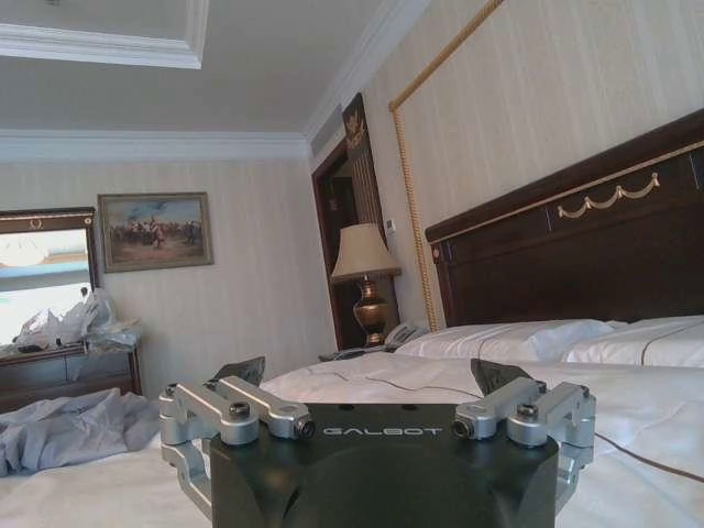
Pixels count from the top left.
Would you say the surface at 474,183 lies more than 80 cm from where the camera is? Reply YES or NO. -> YES
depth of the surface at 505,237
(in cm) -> 176
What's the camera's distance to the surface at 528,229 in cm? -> 165
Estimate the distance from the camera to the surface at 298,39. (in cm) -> 264
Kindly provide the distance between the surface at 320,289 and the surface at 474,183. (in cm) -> 213
